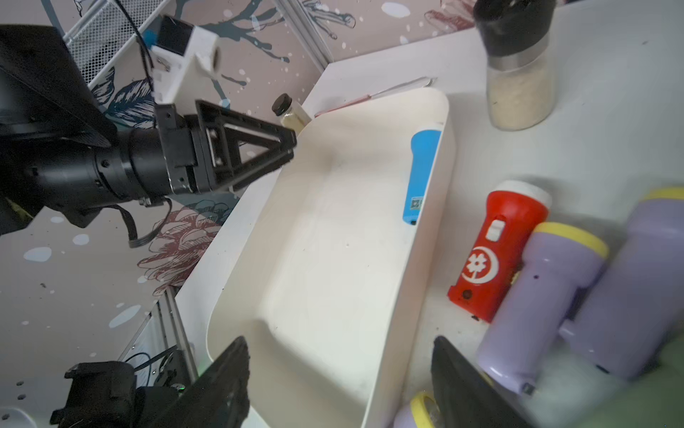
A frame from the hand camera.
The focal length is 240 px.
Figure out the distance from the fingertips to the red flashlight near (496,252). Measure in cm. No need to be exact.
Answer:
17
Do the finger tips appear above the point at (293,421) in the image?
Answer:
yes
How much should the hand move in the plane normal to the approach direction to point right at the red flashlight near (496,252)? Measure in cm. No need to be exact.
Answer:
13 to the right, 3 down
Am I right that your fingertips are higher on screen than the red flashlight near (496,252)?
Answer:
no
